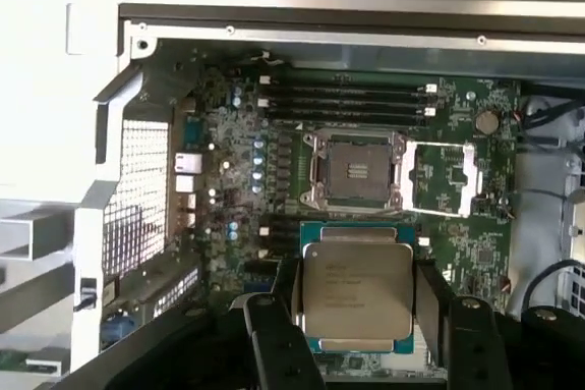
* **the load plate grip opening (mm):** 69
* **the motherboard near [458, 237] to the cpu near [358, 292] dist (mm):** 243
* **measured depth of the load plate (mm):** 370
